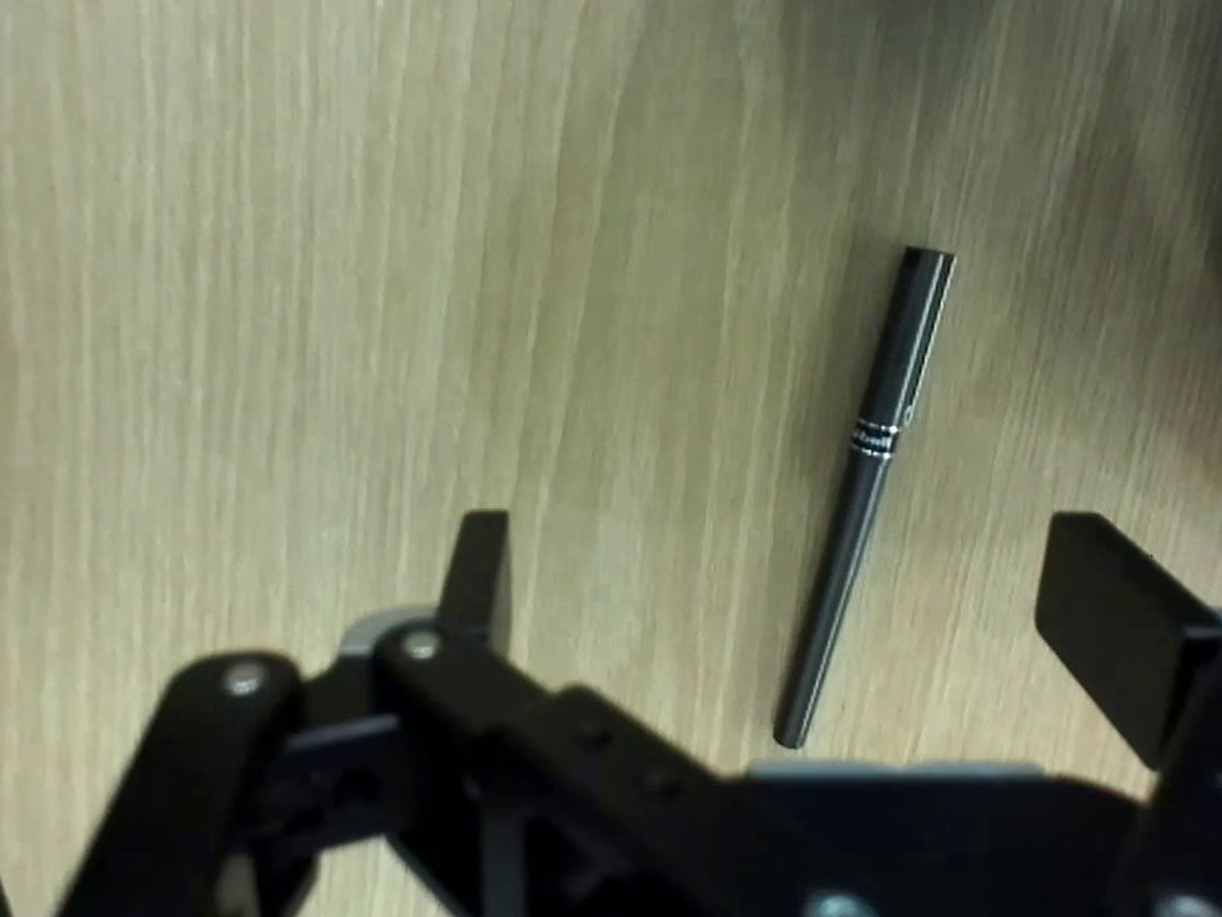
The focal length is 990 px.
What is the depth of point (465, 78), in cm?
22.5
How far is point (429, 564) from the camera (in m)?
0.258
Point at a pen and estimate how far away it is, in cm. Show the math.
Location: (858, 508)
Edge pixels: (791, 747), (931, 250)
Apparent span = √((931 - 791)² + (747 - 250)²) = 516 px
Real span ≈ 13.3 cm
Distance from the camera = focal length × real span / apparent span = 990 × 13.3 / 516 = 25.5 cm
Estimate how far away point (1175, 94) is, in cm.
22.6
